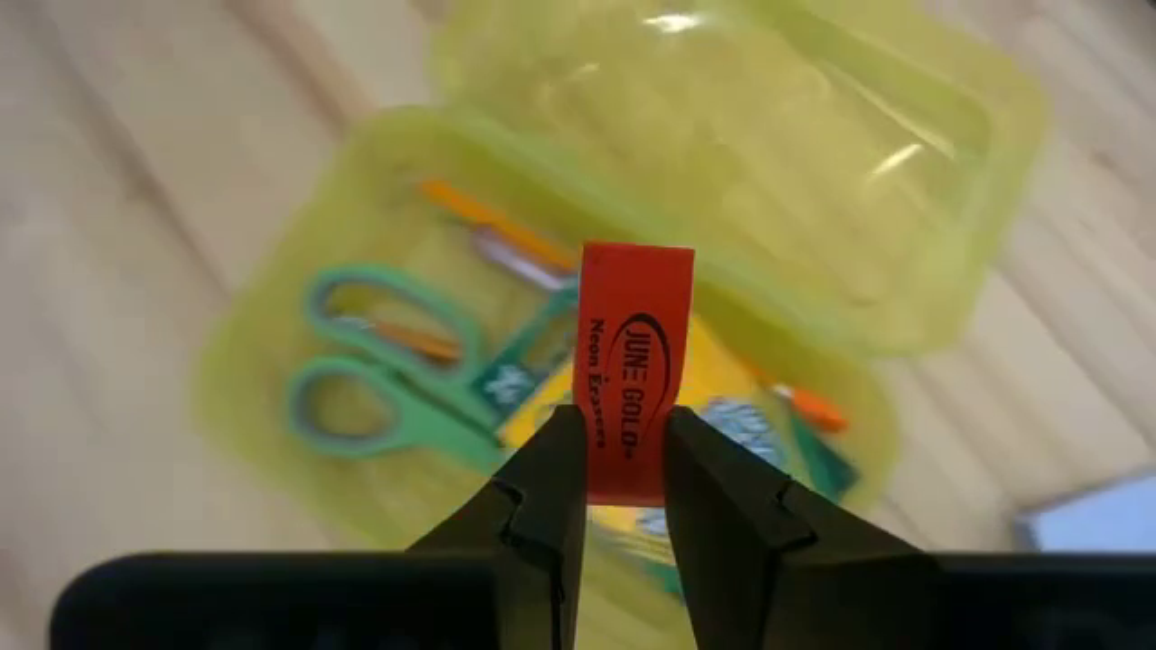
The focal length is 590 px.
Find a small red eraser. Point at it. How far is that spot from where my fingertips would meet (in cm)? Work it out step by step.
Where the fingertips would meet: pixel (631, 428), depth ≈ 10.9 cm
Small red eraser: pixel (631, 362), depth ≈ 9.9 cm
Ahead = object depth - fingertip depth = 9.9 - 10.9 = -1.0 cm
Right of the fingertips ≈ -0.1 cm
Down from the fingertips ≈ -1.3 cm
Straight-line distance = sqrt(ahead^2 + right^2 + down^2) = sqrt((-1.0)^2 + (-0.1)^2 + (-1.3)^2) = 1.6 cm
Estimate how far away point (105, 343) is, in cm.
24.5
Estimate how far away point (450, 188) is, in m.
0.241
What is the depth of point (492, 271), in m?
0.242
